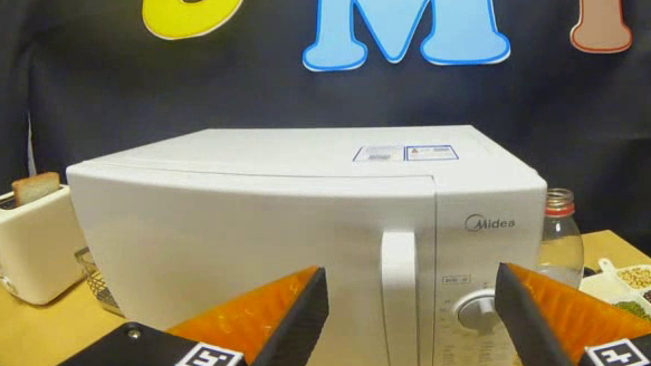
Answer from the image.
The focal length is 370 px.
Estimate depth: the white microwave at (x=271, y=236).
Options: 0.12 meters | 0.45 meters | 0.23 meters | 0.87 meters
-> 0.23 meters
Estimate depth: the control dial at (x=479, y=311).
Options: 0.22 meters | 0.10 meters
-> 0.22 meters
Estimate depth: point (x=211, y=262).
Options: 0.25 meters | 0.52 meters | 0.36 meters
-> 0.25 meters
